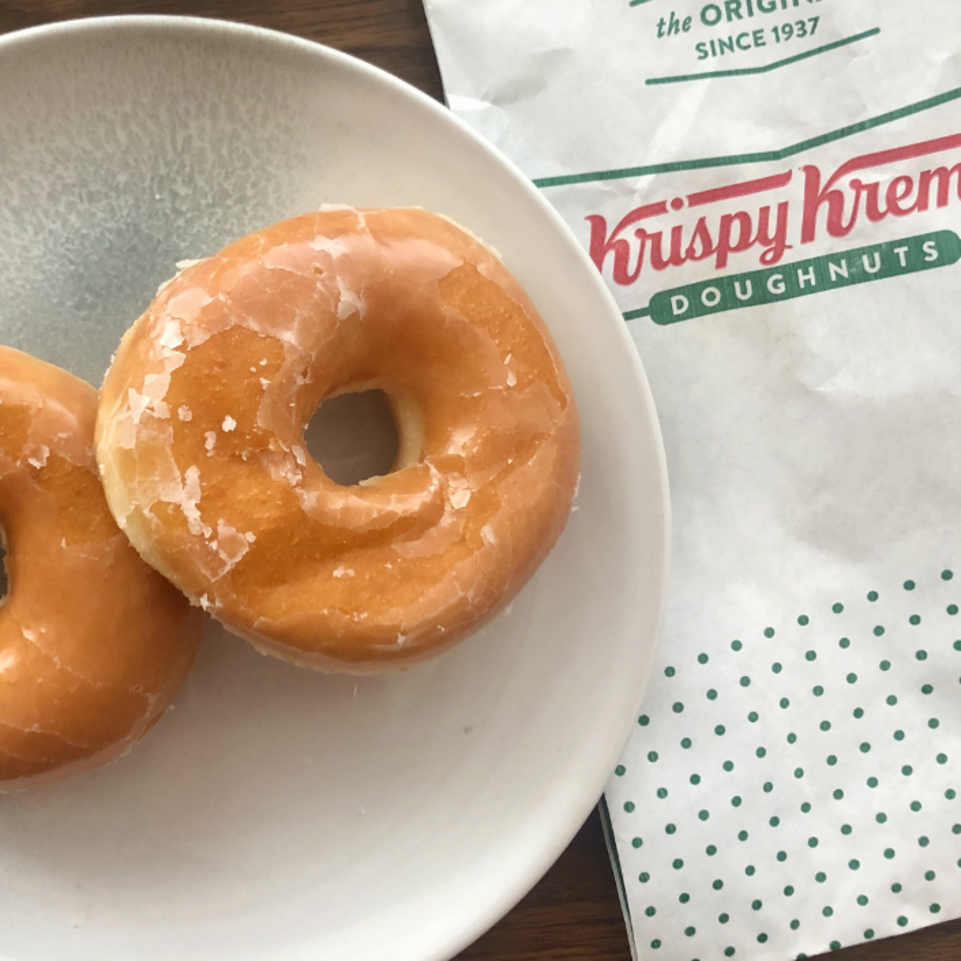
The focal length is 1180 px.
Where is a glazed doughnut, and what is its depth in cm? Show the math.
Position in the image: (263, 398)
Endpoints: (100, 415), (577, 458)
Size in the image = √((577 − 100)² + (458 − 415)²) = 479 px
Physical size ≈ 9.0 cm
Distance from the camera = focal length × physical size / size in the image = 1180 × 9.0 / 479 = 22.2 cm
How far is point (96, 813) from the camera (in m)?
0.260
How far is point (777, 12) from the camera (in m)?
0.271
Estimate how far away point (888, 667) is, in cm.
27.8
